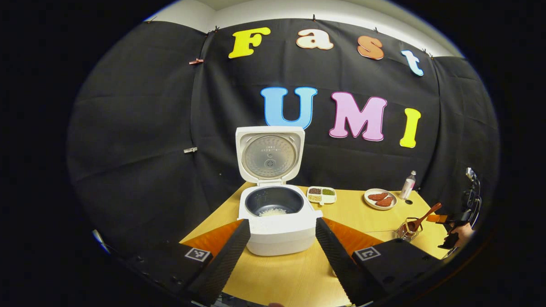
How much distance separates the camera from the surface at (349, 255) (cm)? Its depth is about 6.2 cm.
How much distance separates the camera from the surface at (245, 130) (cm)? Its depth is about 46.5 cm.
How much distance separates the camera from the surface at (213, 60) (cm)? Its depth is about 77.0 cm.
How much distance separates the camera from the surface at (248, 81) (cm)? Its depth is about 78.7 cm.
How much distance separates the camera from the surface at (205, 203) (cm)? Its depth is about 105.6 cm.
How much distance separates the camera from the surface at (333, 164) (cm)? Its depth is about 80.7 cm.
